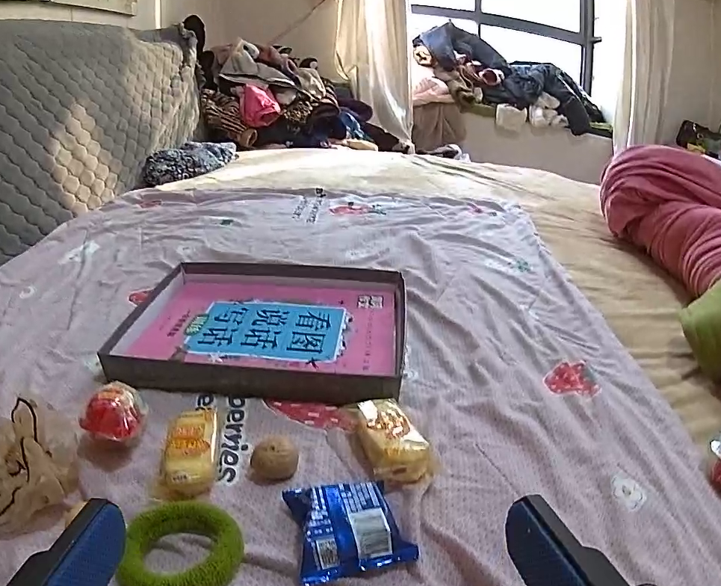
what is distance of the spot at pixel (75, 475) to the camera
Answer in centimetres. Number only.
27.6
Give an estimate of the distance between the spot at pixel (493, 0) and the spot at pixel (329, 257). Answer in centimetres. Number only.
335.9
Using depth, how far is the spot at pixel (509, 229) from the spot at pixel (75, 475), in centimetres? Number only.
82.3
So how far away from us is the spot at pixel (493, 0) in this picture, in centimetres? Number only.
292.4
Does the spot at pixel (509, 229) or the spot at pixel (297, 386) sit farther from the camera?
spot at pixel (509, 229)
